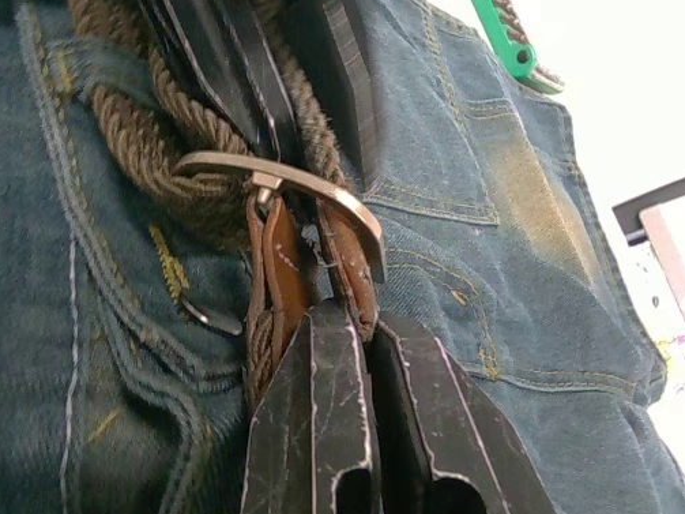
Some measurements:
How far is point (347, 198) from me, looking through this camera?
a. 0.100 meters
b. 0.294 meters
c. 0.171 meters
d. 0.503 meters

a.

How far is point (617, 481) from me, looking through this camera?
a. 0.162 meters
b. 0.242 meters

b.

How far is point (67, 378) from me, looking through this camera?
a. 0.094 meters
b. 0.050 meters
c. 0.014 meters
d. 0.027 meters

a.

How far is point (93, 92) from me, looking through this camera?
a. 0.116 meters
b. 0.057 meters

a.

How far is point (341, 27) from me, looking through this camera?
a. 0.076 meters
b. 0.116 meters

b.

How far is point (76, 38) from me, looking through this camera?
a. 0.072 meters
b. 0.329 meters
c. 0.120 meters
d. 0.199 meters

c.

